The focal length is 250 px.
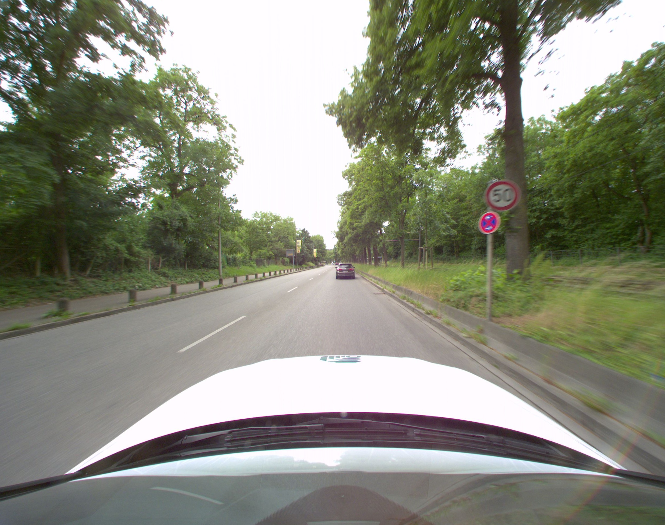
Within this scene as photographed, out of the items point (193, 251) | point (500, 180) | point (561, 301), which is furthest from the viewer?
point (193, 251)

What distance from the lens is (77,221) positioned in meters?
11.4

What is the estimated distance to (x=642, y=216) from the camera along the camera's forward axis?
1545 centimetres

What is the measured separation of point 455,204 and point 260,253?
33.3 m

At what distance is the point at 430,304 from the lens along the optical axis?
288 inches

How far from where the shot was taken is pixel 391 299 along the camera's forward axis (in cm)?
1006

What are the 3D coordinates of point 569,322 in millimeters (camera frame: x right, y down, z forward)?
(3660, 962, 3915)

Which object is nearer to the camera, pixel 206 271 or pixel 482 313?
pixel 482 313

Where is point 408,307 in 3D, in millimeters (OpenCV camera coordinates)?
(2351, 1517, 8190)

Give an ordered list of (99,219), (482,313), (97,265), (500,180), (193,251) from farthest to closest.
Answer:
(193,251) → (97,265) → (99,219) → (482,313) → (500,180)

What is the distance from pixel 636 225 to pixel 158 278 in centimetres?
3258

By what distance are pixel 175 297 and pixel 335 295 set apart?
759 cm

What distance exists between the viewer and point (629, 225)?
1648 centimetres

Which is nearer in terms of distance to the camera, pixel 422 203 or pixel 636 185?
pixel 422 203

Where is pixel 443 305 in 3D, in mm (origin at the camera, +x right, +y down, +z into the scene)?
(2807, 1156, 6538)

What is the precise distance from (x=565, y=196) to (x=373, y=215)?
16536 millimetres

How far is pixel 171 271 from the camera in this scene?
19917 mm

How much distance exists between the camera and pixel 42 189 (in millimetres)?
8121

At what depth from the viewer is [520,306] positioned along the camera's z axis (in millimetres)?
5192

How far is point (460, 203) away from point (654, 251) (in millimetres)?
26482

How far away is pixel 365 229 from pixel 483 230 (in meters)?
22.8

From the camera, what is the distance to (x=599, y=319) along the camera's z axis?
3735mm

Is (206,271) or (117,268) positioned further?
(206,271)
